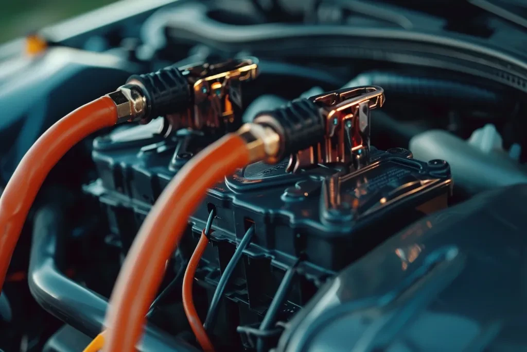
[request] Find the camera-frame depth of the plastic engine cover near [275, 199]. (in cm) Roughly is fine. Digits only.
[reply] 92
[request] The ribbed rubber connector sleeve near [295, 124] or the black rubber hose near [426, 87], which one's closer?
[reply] ribbed rubber connector sleeve
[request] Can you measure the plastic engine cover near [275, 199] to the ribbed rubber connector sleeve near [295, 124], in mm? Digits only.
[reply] 100
